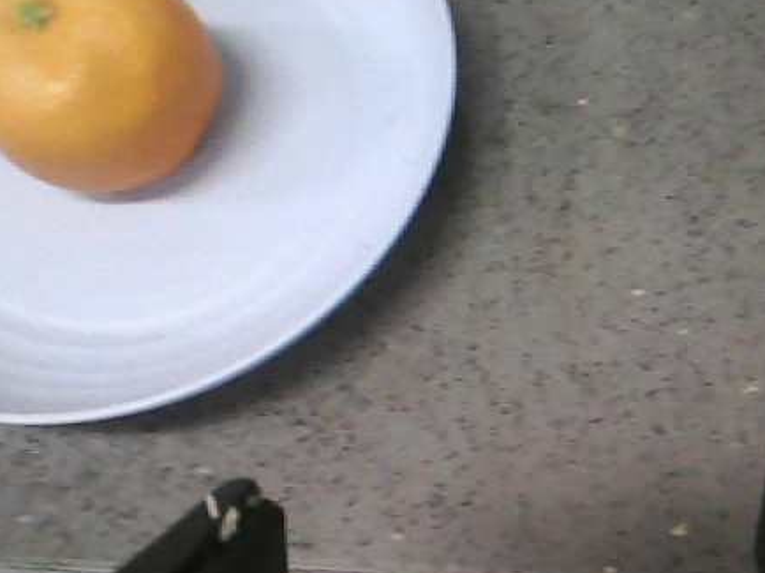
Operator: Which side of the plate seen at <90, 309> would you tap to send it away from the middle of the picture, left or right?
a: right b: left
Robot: a
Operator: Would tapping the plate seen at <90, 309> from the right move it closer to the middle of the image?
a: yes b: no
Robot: b
